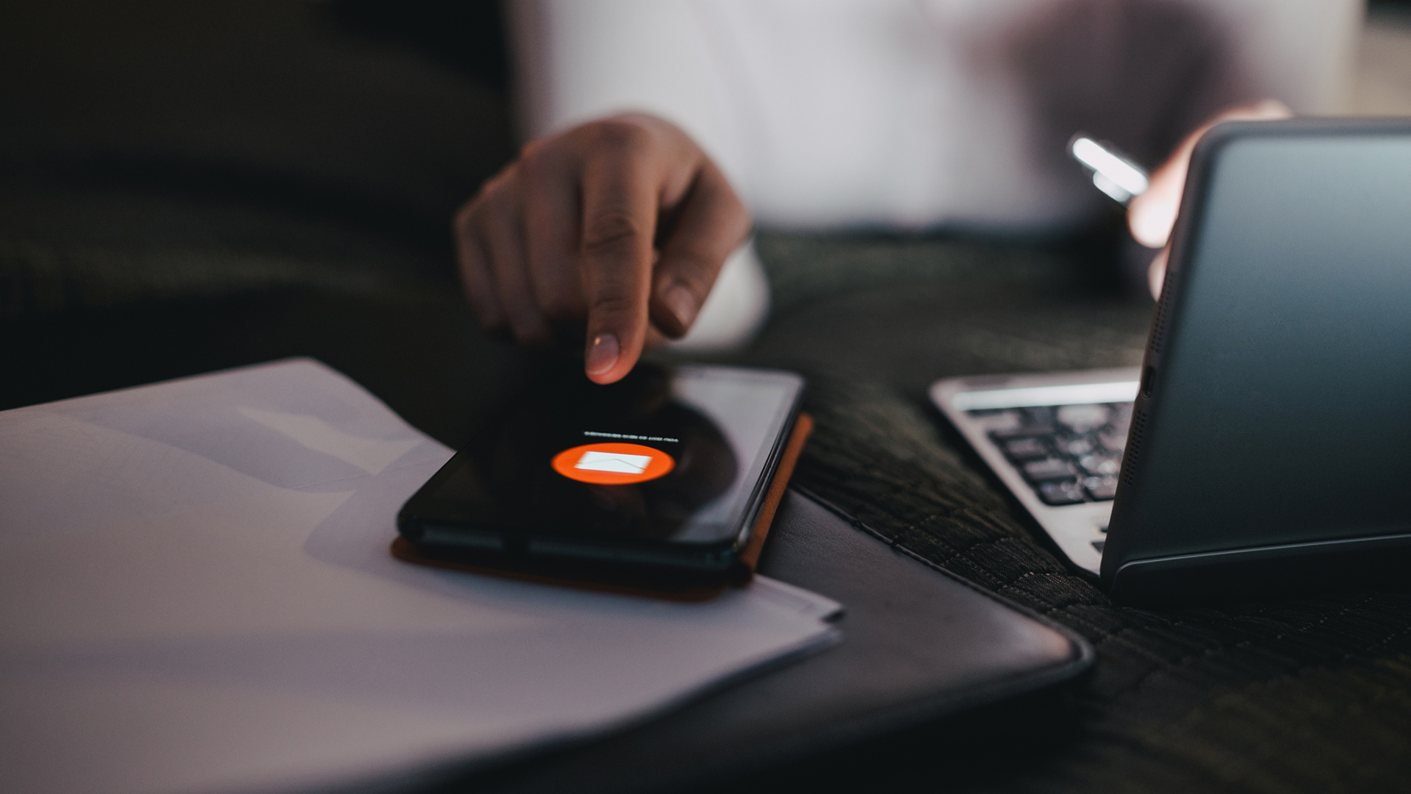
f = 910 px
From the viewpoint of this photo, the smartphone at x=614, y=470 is 228 mm away.
